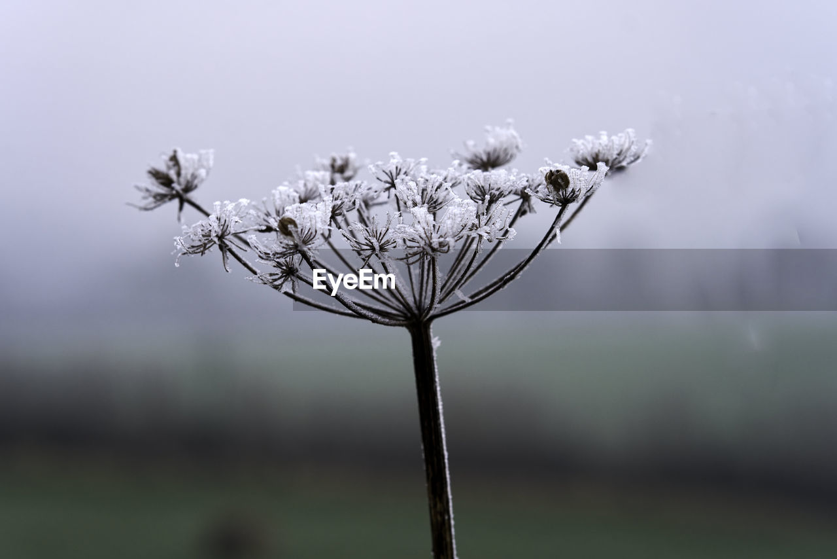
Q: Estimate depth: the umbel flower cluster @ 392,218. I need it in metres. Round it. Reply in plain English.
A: Seen from the camera, the umbel flower cluster @ 392,218 lies at a depth of 0.15 m.
